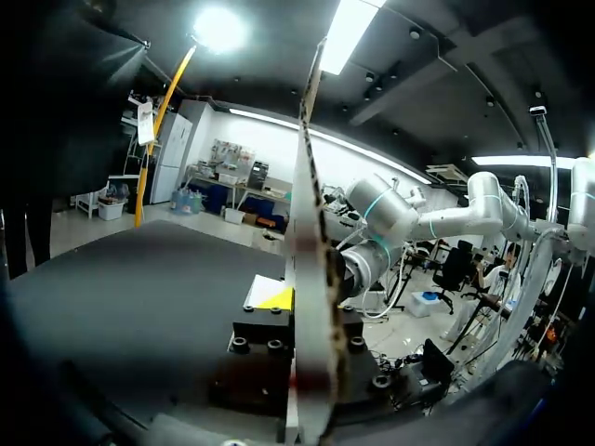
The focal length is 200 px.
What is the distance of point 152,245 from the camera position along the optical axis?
44.2 centimetres

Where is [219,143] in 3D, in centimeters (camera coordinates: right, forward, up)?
(-201.2, 446.4, 189.6)

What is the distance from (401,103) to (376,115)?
2.962 ft

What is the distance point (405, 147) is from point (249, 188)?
14.093 ft

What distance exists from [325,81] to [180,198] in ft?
11.747

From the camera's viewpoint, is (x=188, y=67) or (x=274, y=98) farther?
(x=274, y=98)

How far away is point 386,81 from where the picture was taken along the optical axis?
7.736ft

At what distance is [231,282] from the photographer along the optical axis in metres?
0.438

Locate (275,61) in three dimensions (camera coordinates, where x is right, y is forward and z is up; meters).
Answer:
(-0.420, 2.699, 2.818)

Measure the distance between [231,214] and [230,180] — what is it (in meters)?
0.848

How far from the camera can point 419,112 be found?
2.966 metres

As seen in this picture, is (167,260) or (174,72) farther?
(174,72)

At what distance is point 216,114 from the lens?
4.378 m

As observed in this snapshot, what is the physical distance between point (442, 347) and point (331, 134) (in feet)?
15.402

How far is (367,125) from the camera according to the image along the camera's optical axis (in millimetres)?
4461

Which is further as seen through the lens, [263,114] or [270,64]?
[263,114]

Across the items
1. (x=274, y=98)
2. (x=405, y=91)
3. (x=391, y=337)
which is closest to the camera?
(x=391, y=337)

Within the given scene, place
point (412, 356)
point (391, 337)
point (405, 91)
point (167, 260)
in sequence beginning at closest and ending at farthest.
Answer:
point (167, 260) → point (412, 356) → point (391, 337) → point (405, 91)

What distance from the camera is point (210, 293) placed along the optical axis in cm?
36.3

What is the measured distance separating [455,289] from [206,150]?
6.067m

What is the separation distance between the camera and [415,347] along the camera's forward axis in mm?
1301

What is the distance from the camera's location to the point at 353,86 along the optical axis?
9.983 ft

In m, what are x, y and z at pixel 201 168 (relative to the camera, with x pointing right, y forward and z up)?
(-2.293, 4.112, 1.160)
